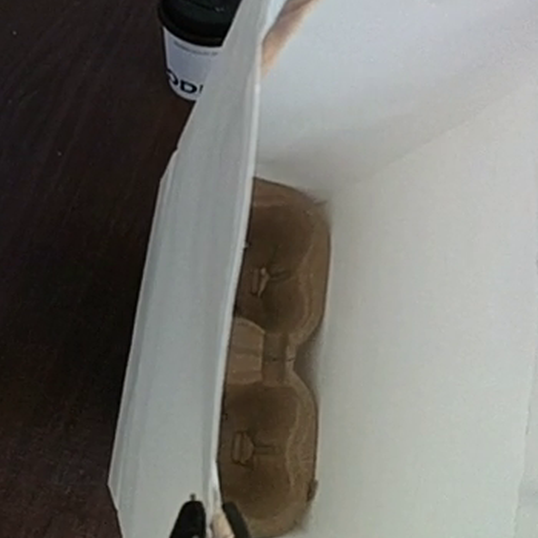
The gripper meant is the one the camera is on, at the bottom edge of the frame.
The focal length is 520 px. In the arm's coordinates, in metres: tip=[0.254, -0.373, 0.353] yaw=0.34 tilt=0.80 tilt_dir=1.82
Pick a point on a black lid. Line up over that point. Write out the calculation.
Black lid: at (199, 6)
Where the gripper would land: (172, 466)
Gap right in the picture ≈ 0.009 m
Gap up in the picture ≈ 0.370 m
Picture right, in the arm's axes = (cos(yaw), sin(yaw)) = (cos(0.34), sin(0.34)) = (0.943, 0.333)
Picture up, in the arm's axes = (-sin(yaw), cos(yaw)) = (-0.333, 0.943)
Move = gap right * picture right + gap up * picture up = 0.009 * (0.943, 0.333) + 0.370 * (-0.333, 0.943) = (-0.115, 0.352) m
Goal = tip + move = (0.254, -0.373) + (-0.115, 0.352) = (0.139, -0.021) m
Length of the move = sqrt((-0.115)^2 + 0.352^2) = 0.370 m
Lined up to begin with (within 0.02 m)? 0.370 >= 0.02, so no
